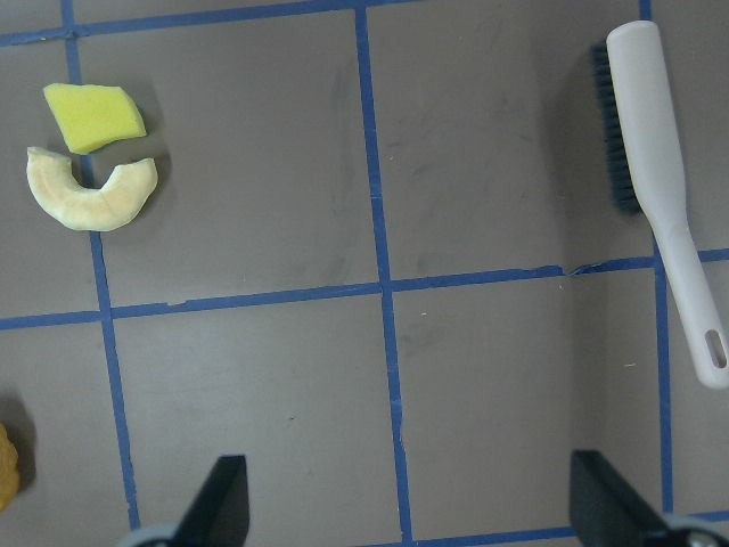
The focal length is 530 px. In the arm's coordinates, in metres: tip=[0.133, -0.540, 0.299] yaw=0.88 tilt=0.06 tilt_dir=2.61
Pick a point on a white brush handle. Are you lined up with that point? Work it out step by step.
White brush handle: pixel (649, 130)
Going straight down, the gripper lands at: (385, 328)
Offset right in the image ≈ 0.198 m
Offset up in the image ≈ 0.155 m
Image right, in the arm's axes = (cos(yaw), sin(yaw)) = (cos(0.88), sin(0.88)) = (0.637, 0.771)
Image up, in the arm's axes = (-sin(yaw), cos(yaw)) = (-0.771, 0.637)
Move = offset right × image right + offset up × image up = 0.198 × (0.637, 0.771) + 0.155 × (-0.771, 0.637) = (0.007, 0.251) m
Goal = tip + move = (0.133, -0.540) + (0.007, 0.251) = (0.140, -0.289) m
Length of the move = √(0.007² + 0.251²) = 0.251 m
Lined up (within 0.02 m)? 0.251 ≥ 0.02, so no
